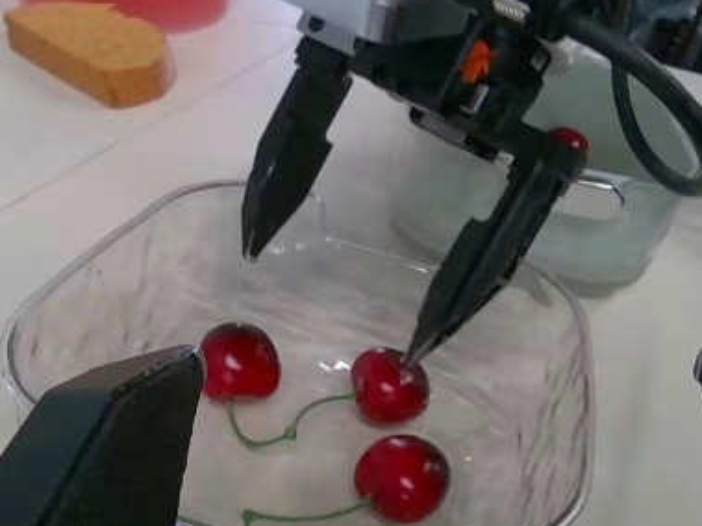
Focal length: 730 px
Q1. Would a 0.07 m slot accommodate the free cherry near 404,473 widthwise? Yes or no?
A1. Yes.

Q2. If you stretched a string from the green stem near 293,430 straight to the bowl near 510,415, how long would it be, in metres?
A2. It comes to 0.094 m.

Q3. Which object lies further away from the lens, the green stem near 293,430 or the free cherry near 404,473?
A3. The green stem is deeper.

